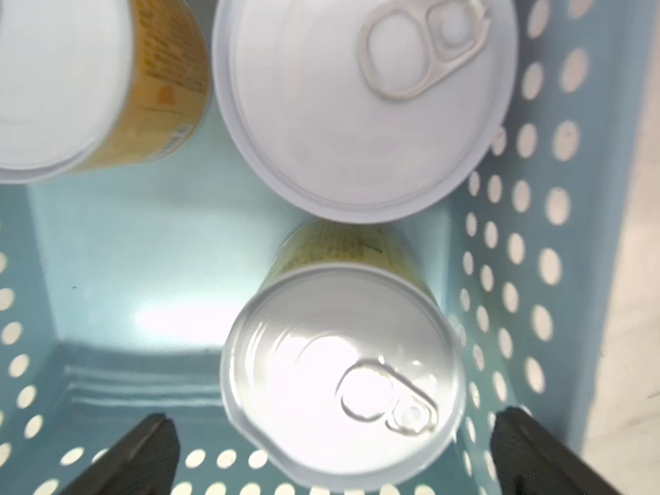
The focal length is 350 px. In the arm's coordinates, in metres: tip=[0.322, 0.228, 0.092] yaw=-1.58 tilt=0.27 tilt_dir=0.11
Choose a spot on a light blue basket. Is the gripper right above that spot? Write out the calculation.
Light blue basket: pixel (138, 251)
Going straight down, the gripper lands at: (335, 392)
Offset right in the picture ≈ -0.094 m
Offset up in the picture ≈ 0.026 m
Picture right, in the arm's axes = (cos(yaw), sin(yaw)) = (cos(-1.58), sin(-1.58)) = (-0.009, -1.000)
Picture up, in the arm's axes = (-sin(yaw), cos(yaw)) = (1.000, -0.009)
Move = offset right × picture right + offset up × picture up = -0.094 × (-0.009, -1.000) + 0.026 × (1.000, -0.009) = (0.027, 0.094) m
Goal = tip + move = (0.322, 0.228) + (0.027, 0.094) = (0.349, 0.322) m
Distance to move = √(0.027² + 0.094²) = 0.098 m
Lined up (within 0.02 m)? 0.098 ≥ 0.02, so no
